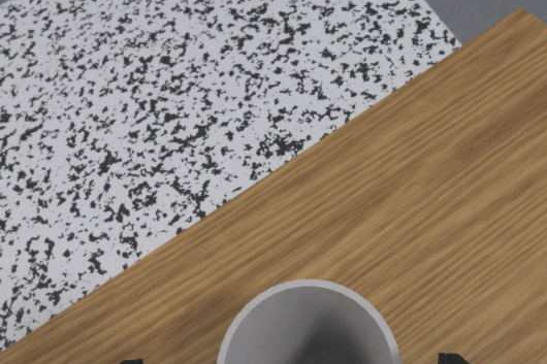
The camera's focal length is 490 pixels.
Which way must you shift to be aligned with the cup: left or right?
right

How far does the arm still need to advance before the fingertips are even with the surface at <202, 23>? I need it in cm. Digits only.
29.6

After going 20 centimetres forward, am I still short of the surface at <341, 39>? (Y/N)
Y.

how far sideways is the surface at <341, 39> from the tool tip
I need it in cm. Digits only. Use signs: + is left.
-4.3

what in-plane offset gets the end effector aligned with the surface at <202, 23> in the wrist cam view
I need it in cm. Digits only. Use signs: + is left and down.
+7.4, -15.3

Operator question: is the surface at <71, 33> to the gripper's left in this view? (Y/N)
Y.

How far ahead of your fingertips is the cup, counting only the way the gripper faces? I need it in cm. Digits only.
11.2

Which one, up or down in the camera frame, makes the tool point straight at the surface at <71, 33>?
up

